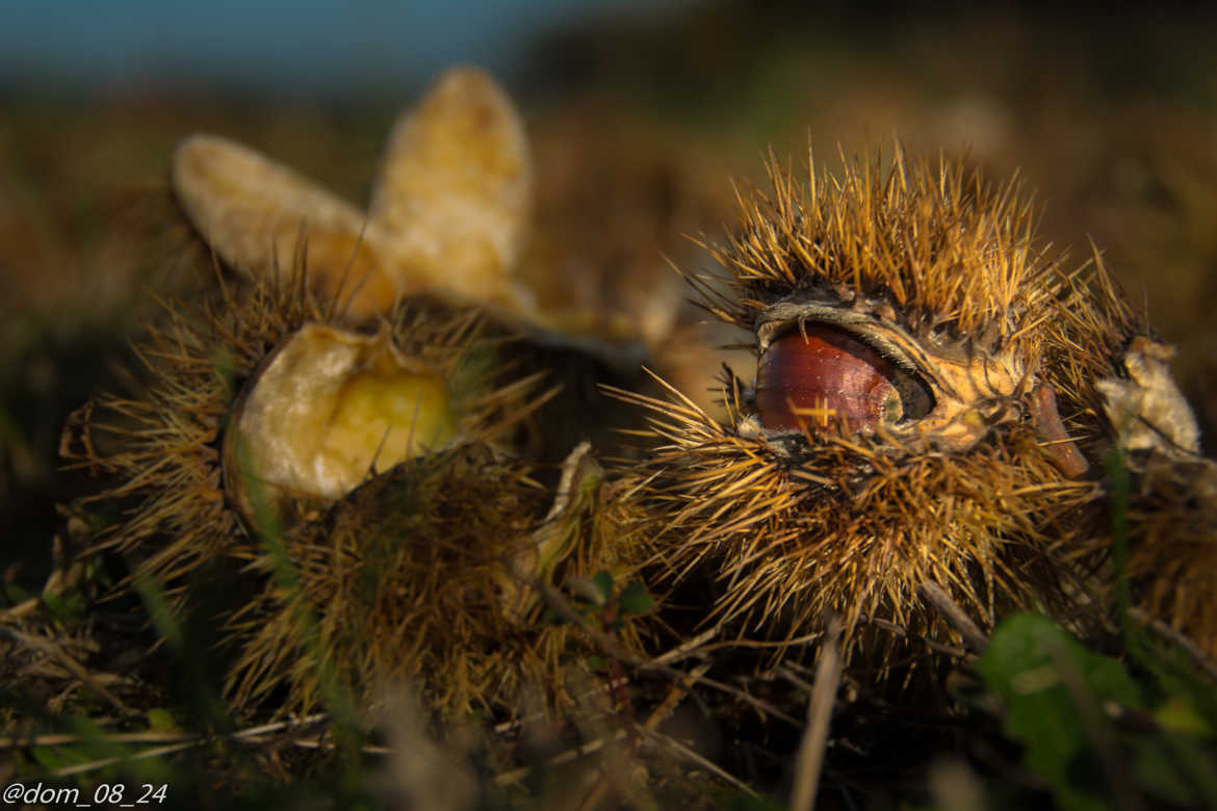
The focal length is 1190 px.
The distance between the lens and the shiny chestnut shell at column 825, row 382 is 153 mm.
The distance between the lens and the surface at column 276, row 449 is 162 mm.
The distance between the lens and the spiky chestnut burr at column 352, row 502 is 157 mm.
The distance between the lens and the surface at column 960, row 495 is 142 mm.
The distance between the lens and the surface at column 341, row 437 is 172 mm.
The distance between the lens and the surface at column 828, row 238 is 150 mm.
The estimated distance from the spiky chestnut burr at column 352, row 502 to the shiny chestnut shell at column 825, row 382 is 64 mm.
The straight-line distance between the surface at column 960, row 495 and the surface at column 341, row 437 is 86 mm.
